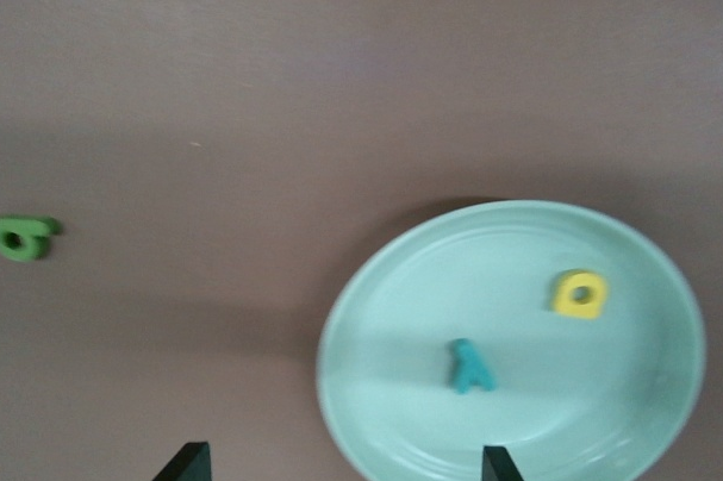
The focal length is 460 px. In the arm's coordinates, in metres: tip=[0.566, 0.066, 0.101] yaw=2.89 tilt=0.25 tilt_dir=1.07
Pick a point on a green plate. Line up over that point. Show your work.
Green plate: pixel (593, 395)
Going straight down, the gripper lands at: (370, 333)
Gap right in the image: about 0.130 m
Gap up in the image: about -0.040 m
Image right, in the arm's axes = (cos(yaw), sin(yaw)) = (cos(2.89), sin(2.89)) = (-0.969, 0.249)
Image up, in the arm's axes = (-sin(yaw), cos(yaw)) = (-0.249, -0.969)
Move = gap right * image right + gap up * image up = 0.130 * (-0.969, 0.249) + (-0.040) * (-0.249, -0.969) = (-0.116, 0.071) m
New position = tip + move = (0.566, 0.066) + (-0.116, 0.071) = (0.450, 0.137) m
Length of the move = sqrt((-0.116)^2 + 0.071^2) = 0.136 m
Already lined up (within 0.02 m)? 0.136 >= 0.02, so no
